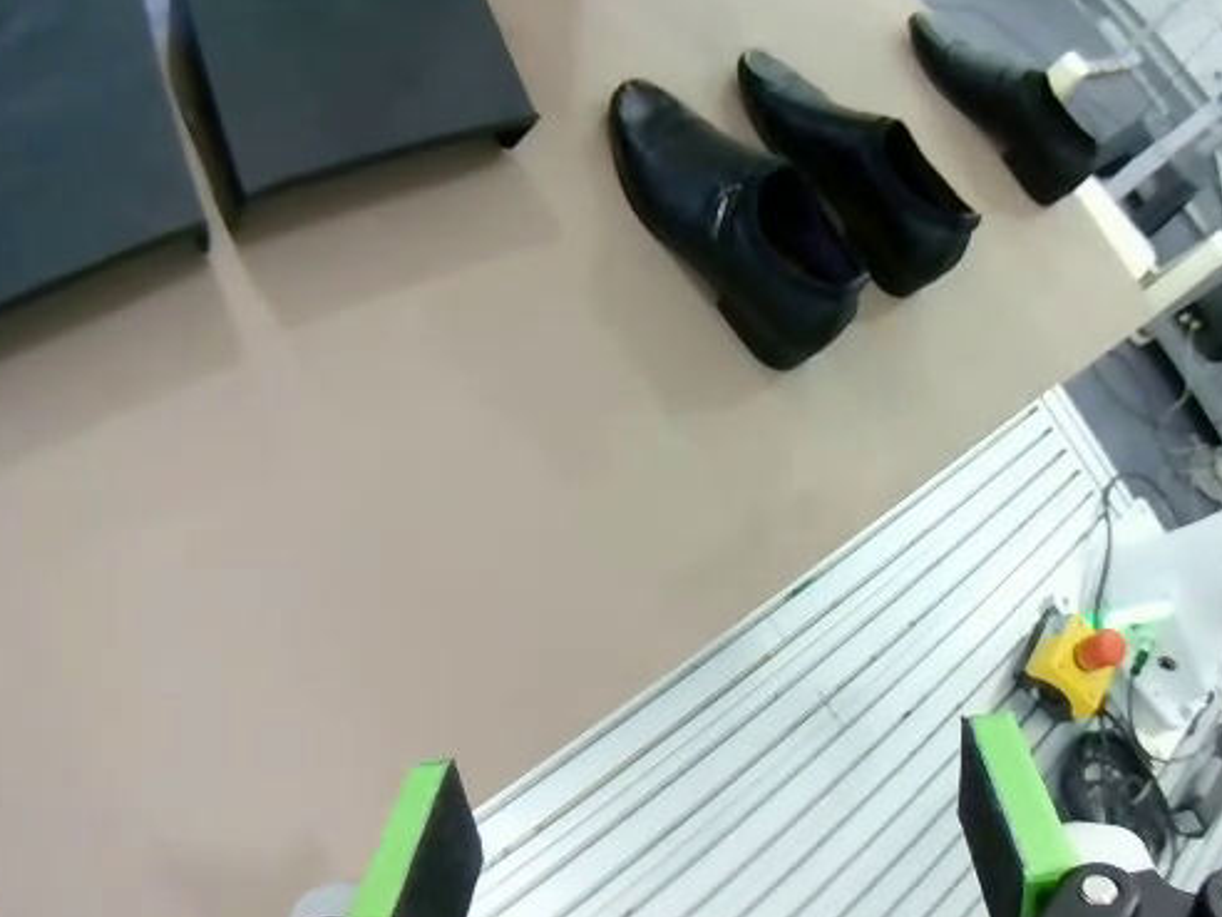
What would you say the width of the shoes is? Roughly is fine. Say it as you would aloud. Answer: Four inches
